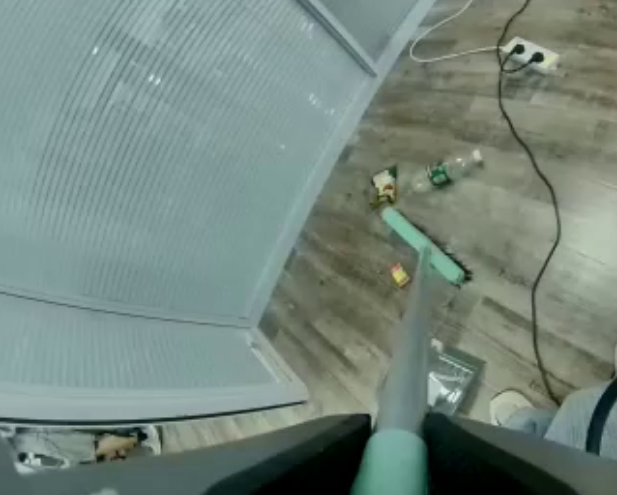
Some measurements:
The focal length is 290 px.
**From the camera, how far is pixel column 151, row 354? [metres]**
Approx. 0.919 metres.

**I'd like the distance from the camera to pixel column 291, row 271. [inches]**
Approx. 50.3 inches.

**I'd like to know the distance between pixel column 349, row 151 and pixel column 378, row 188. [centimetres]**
Approx. 30.4 centimetres.

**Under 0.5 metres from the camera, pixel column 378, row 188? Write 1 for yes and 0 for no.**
0

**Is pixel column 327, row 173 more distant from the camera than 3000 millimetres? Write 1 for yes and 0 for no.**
0

